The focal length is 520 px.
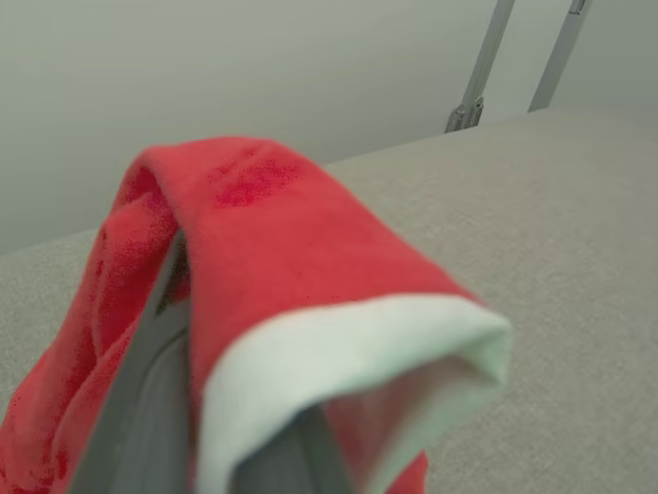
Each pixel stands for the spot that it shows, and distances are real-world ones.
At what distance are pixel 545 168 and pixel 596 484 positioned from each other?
32.2 centimetres

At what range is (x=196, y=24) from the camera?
56.3 centimetres

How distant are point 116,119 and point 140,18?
0.384 feet

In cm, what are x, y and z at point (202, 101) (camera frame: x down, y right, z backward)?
(-18.5, -15.9, -63.4)

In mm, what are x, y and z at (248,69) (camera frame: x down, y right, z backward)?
(-231, -104, -655)

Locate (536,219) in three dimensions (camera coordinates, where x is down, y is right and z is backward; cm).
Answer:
(-2.0, 14.7, -41.2)

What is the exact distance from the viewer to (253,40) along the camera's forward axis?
636mm

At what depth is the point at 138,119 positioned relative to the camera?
0.58 meters

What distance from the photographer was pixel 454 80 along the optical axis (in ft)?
3.36

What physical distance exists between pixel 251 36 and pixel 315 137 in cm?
23.8

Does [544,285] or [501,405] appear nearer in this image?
[501,405]

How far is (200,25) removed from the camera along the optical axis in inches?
22.33

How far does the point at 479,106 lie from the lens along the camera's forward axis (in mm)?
1136

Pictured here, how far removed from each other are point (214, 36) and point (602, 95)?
0.71m

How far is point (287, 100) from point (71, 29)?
33.9 centimetres

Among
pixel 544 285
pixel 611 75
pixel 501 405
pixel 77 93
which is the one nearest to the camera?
pixel 501 405

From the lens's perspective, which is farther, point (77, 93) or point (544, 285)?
point (77, 93)

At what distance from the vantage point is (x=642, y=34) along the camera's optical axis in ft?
2.93

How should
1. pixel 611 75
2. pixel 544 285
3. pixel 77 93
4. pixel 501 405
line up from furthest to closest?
pixel 611 75, pixel 77 93, pixel 544 285, pixel 501 405

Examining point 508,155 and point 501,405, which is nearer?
point 501,405

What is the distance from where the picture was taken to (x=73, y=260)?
303 millimetres

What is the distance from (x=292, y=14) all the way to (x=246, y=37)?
7.6 centimetres

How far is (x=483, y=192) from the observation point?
1.445 feet
